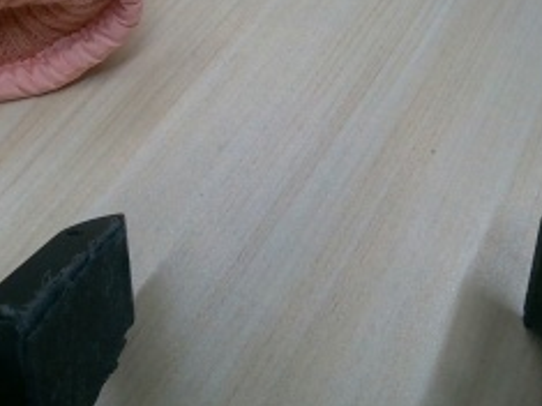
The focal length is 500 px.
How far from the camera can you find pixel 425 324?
0.333 ft

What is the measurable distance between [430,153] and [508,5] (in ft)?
0.20

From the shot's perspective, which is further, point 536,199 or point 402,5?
point 402,5

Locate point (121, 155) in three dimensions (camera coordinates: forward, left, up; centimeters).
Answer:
(12.3, 3.6, 1.1)

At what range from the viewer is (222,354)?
100mm

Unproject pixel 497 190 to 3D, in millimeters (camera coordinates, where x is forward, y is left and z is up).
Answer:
(116, -53, 3)

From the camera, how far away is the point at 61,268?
0.07 m

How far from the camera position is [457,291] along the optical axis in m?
0.10

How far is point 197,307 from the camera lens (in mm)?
104

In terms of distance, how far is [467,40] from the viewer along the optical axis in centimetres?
14.0

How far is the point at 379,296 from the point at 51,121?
91 mm

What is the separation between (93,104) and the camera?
5.15 inches

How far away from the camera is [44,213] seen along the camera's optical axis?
4.56 inches

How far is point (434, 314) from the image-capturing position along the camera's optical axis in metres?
0.10

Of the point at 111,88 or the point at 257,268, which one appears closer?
the point at 257,268

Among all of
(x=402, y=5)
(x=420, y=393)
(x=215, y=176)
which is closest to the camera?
(x=420, y=393)

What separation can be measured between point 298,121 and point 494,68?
0.06 meters

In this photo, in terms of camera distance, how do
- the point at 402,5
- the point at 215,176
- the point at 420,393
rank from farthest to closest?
the point at 402,5 → the point at 215,176 → the point at 420,393

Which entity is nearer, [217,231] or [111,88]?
[217,231]

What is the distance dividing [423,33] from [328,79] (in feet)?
0.11

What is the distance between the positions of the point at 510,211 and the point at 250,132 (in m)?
0.07

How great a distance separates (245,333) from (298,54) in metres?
0.08

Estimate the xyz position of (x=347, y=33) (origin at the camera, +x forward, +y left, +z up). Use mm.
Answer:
(142, -22, 48)
